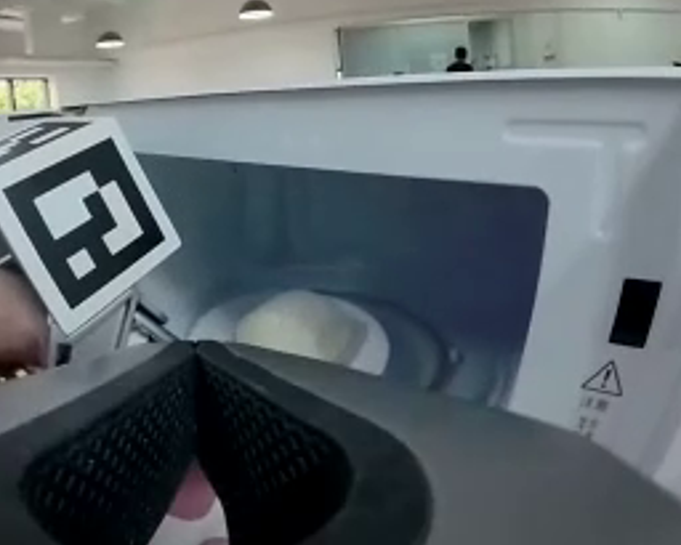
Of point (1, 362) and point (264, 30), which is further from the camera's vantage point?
point (264, 30)

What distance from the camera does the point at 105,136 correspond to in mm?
137

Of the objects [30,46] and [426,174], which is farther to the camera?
[30,46]

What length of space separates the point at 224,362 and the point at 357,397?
3.4 cm

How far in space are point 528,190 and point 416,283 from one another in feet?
0.91

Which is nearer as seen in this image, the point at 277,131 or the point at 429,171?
the point at 429,171

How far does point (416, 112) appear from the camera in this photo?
0.13 meters

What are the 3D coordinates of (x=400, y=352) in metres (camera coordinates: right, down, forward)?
(0.049, 0.065, 0.357)

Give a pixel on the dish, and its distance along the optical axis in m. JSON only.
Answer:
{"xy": [317, 330], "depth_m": 0.310}

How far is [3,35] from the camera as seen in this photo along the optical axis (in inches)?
136.60

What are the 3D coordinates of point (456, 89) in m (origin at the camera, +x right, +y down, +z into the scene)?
(0.040, -0.056, 0.125)

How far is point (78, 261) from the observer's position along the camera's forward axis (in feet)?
0.42

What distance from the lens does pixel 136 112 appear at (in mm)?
200

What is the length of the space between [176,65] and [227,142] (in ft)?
18.98

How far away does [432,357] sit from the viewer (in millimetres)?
350

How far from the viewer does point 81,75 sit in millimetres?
4439

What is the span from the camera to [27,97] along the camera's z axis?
163.91 inches

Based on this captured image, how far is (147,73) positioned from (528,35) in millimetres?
5378
